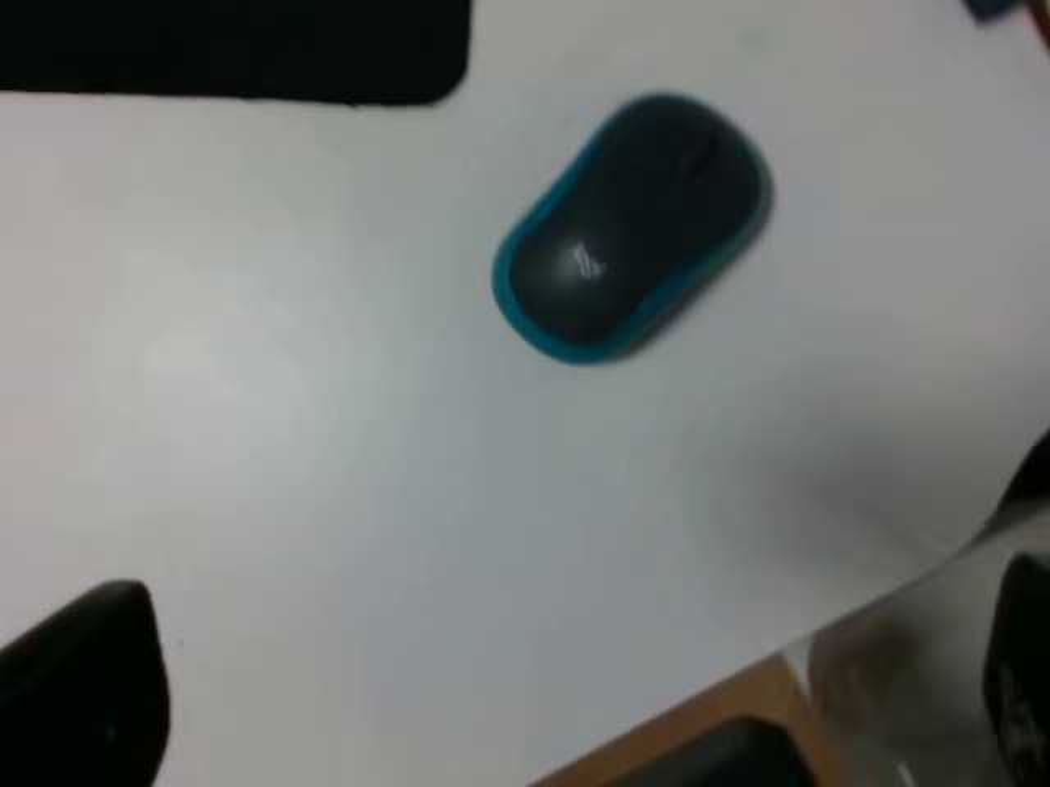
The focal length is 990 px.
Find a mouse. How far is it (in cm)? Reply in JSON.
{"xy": [661, 197], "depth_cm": 30.7}
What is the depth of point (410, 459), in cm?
35.0
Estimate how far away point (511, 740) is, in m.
0.352
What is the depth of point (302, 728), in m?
0.358
